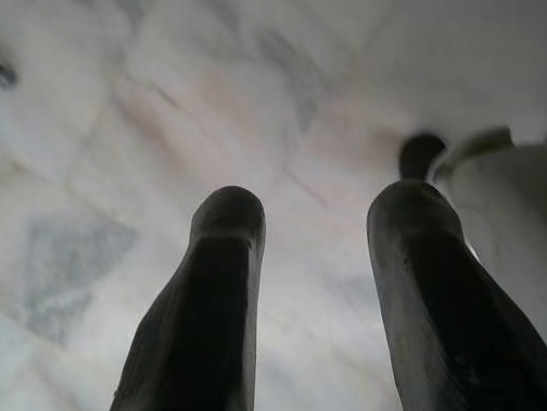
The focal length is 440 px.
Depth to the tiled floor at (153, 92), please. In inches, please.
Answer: 24.2 inches.
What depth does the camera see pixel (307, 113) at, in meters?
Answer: 0.588 meters.
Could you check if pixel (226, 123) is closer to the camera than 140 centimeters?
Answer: Yep.
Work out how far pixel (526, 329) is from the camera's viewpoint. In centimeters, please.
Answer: 6.2 centimeters.
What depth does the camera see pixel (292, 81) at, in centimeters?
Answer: 58.4 centimeters.
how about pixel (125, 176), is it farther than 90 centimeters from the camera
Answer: Nope.
